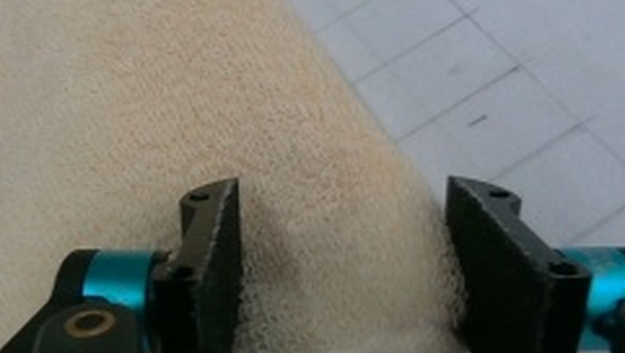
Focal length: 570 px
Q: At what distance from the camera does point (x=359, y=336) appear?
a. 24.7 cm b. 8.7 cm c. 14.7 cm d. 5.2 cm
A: b.
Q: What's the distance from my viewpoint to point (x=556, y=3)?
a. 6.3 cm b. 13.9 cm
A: b.
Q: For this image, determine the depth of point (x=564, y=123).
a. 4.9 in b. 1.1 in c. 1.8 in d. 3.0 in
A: a.
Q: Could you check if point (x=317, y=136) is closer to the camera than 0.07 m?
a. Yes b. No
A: b.
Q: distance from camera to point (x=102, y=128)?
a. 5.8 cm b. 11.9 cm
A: b.
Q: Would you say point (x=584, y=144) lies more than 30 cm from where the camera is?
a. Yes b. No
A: b.
